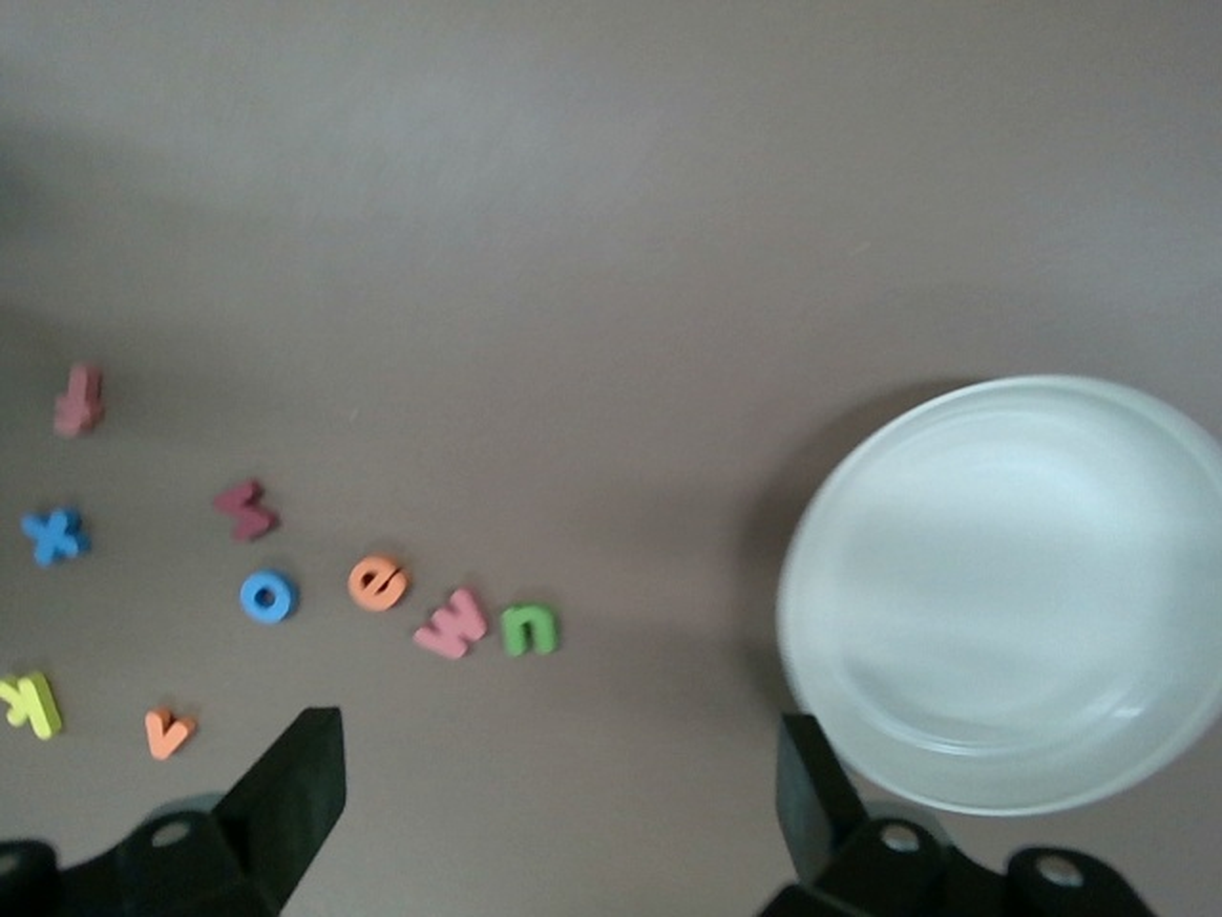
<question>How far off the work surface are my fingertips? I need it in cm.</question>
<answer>18.6 cm</answer>
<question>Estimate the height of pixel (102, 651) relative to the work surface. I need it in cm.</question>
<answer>0.0 cm</answer>
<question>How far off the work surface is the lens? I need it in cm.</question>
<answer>33.6 cm</answer>
